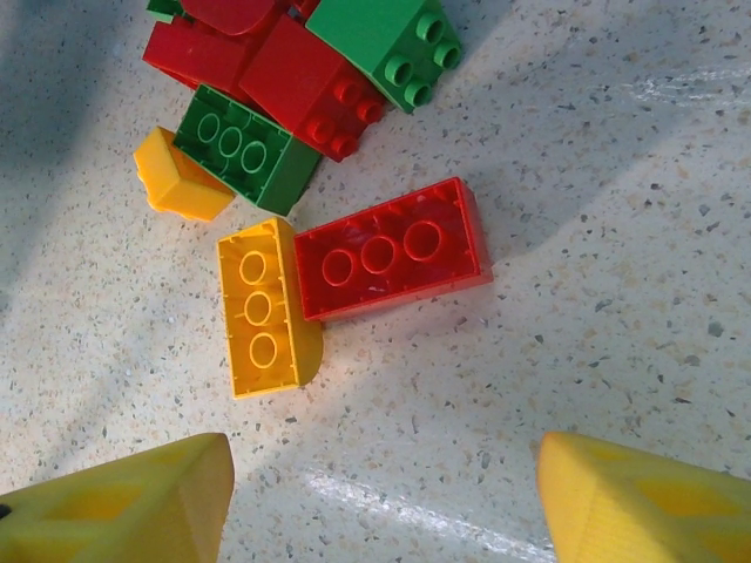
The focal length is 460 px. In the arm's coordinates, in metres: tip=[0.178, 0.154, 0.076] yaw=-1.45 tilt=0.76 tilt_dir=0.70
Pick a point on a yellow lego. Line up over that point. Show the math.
Yellow lego: at (264, 309)
Spot straight below the gripper: (478, 417)
Gap right in the image ≈ -0.076 m
Gap up in the image ≈ 0.038 m
Image right, in the arm's axes = (cos(yaw), sin(yaw)) = (cos(-1.45), sin(-1.45)) = (0.121, -0.993)
Image up, in the arm's axes = (-sin(yaw), cos(yaw)) = (0.993, 0.121)
Move = gap right × image right + gap up × image up = -0.076 × (0.121, -0.993) + 0.038 × (0.993, 0.121) = (0.029, 0.080) m
Target = tip + move = (0.178, 0.154) + (0.029, 0.080) = (0.207, 0.234) m
Distance to move = √(0.029² + 0.080²) = 0.085 m
Already lined up (within 0.02 m)? 0.085 ≥ 0.02, so no
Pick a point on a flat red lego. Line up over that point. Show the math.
Flat red lego: at (391, 249)
Spot straight below the gripper: (478, 417)
Gap right in the image ≈ -0.022 m
Gap up in the image ≈ 0.055 m
Image right, in the arm's axes = (cos(yaw), sin(yaw)) = (cos(-1.45), sin(-1.45)) = (0.121, -0.993)
Image up, in the arm's axes = (-sin(yaw), cos(yaw)) = (0.993, 0.121)
Move = gap right × image right + gap up × image up = -0.022 × (0.121, -0.993) + 0.055 × (0.993, 0.121) = (0.052, 0.029) m
Target = tip + move = (0.178, 0.154) + (0.052, 0.029) = (0.230, 0.183) m
Distance to move = √(0.052² + 0.029²) = 0.060 m
Already lined up (within 0.02 m)? 0.060 ≥ 0.02, so no
